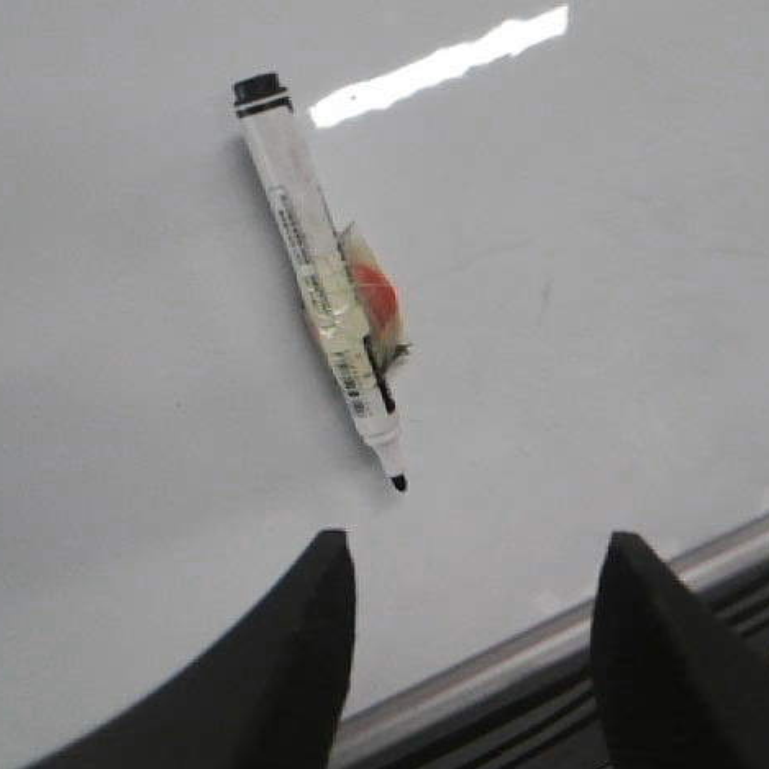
Along the approach direction, how far is the marker at (276,145) past the fingertips? No need to be exact. Tell me briefly.
Answer: 140 millimeters from the fingertips.
In the left-right direction, how far is the marker at (276,145) from the fingers? No need to be exact. Tell me briefly.
Answer: Should be 54 millimeters to the left.
